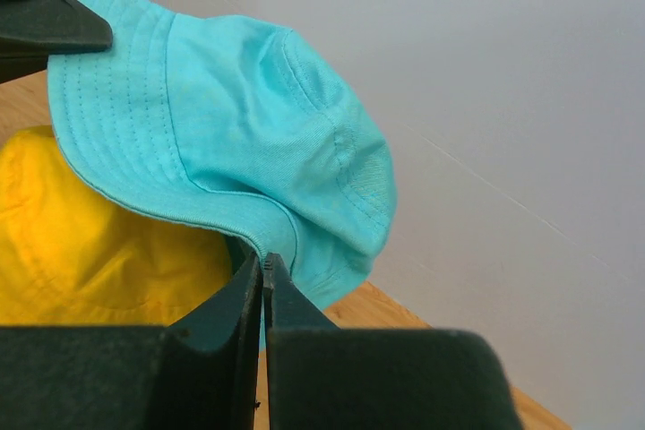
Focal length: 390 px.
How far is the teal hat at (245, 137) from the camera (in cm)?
18.6
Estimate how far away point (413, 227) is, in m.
0.52
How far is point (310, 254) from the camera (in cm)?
18.2
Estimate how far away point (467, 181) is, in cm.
45.3
